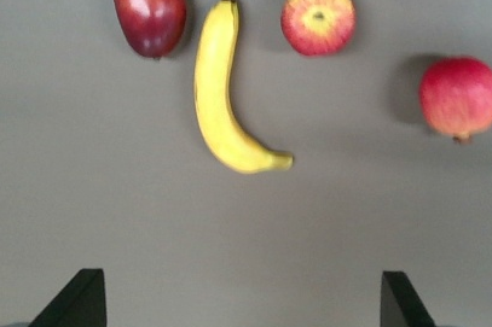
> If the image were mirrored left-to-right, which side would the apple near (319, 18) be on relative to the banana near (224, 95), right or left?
left
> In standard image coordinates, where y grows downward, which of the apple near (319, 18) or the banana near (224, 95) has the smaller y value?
the apple
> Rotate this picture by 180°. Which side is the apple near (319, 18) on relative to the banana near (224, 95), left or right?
left
